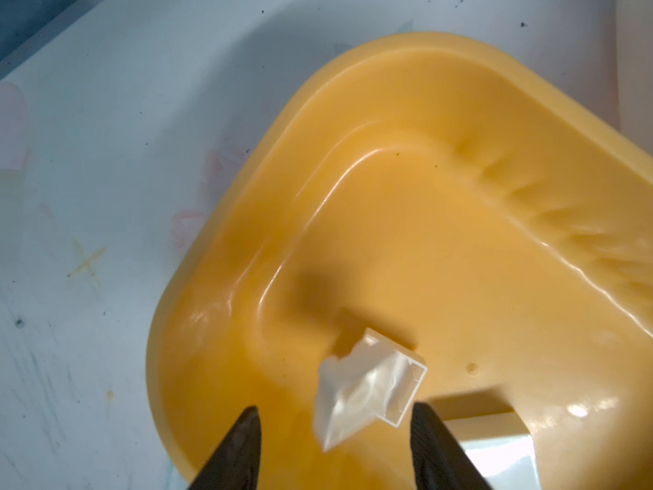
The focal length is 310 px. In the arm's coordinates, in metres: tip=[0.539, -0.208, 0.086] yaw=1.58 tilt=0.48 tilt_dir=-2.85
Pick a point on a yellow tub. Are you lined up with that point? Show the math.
Yellow tub: pixel (478, 249)
Spot straight below the gripper: (351, 338)
Gap right in the image: about 0.062 m
Gap up in the image: about 0.043 m
Image right, in the arm's axes = (cos(yaw), sin(yaw)) = (cos(1.58), sin(1.58)) = (-0.009, 1.000)
Image up, in the arm's axes = (-sin(yaw), cos(yaw)) = (-1.000, -0.009)
Move = gap right * image right + gap up * image up = 0.062 * (-0.009, 1.000) + 0.043 * (-1.000, -0.009) = (-0.044, 0.062) m
New position = tip + move = (0.539, -0.208) + (-0.044, 0.062) = (0.495, -0.146) m
Distance to move = sqrt((-0.044)^2 + 0.062^2) = 0.076 m
Lined up (within 0.02 m)? 0.076 >= 0.02, so no
